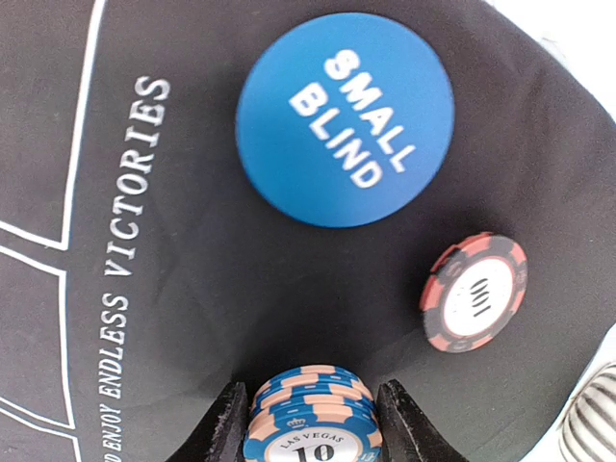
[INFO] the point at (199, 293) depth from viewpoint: 8.0 centimetres
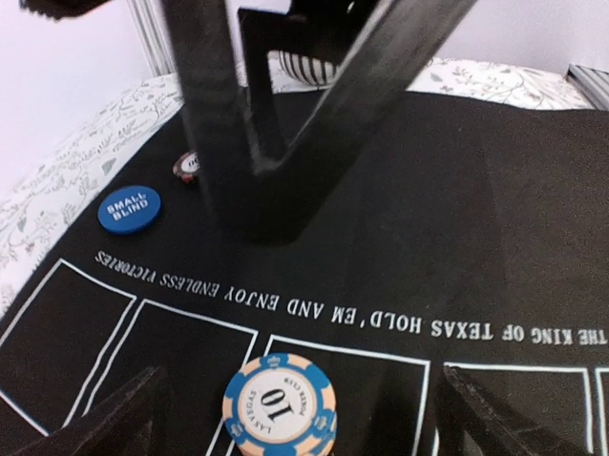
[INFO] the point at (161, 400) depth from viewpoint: 8.8 centimetres
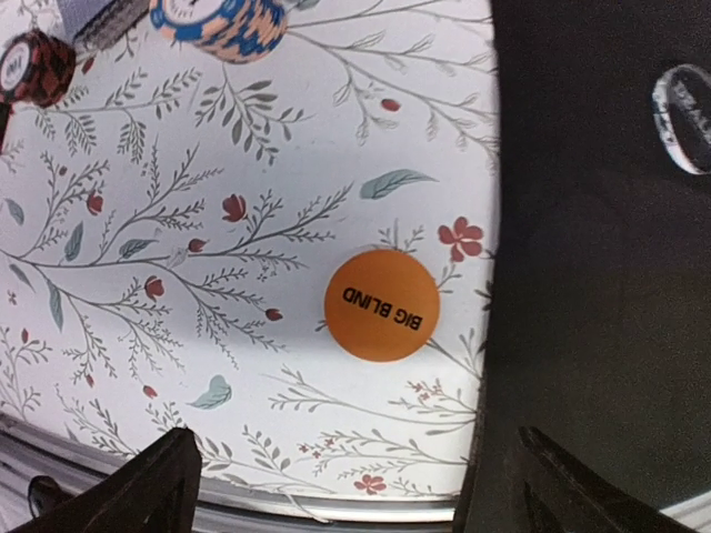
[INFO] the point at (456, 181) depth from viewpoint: 15.1 centimetres
